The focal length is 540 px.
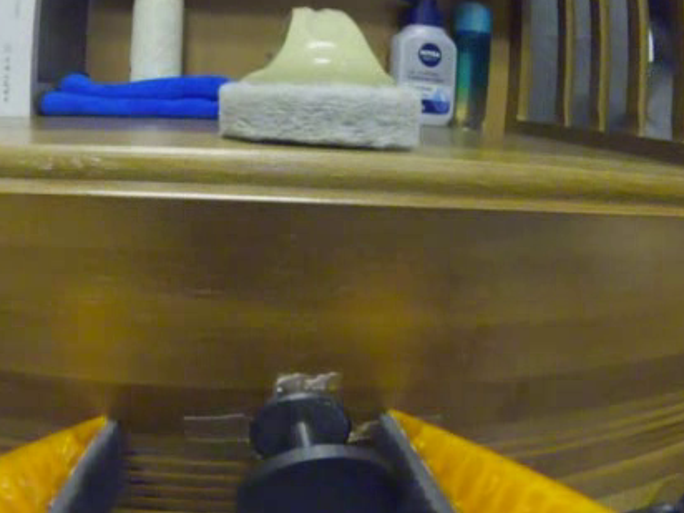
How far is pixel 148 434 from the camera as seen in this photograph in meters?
0.14

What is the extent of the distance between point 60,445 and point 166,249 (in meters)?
0.07

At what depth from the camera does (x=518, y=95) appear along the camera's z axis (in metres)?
0.49

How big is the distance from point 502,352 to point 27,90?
32.8 cm

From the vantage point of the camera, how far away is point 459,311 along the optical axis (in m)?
0.14

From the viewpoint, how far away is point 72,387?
5.07 inches

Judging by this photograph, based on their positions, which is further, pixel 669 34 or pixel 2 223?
pixel 669 34

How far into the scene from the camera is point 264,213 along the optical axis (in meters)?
0.12

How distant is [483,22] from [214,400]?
1.536 ft

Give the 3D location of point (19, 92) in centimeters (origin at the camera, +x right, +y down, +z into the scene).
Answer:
(-21.0, -12.3, 29.0)

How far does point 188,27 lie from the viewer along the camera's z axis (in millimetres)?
433

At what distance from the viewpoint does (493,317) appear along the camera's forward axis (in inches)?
5.76

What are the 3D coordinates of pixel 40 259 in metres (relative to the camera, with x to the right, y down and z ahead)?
(-0.073, 0.002, 0.116)

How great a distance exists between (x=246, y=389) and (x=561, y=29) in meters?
0.44

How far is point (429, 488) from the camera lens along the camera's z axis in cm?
10.9

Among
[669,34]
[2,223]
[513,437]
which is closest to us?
[2,223]

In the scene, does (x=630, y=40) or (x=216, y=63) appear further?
(x=216, y=63)

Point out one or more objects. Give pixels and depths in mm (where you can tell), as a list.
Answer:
- folded blue cloth (135, 90): 319 mm
- white pump bottle (158, 9): 383 mm
- dark round knob (316, 478): 113 mm
- grey sponge (321, 108)
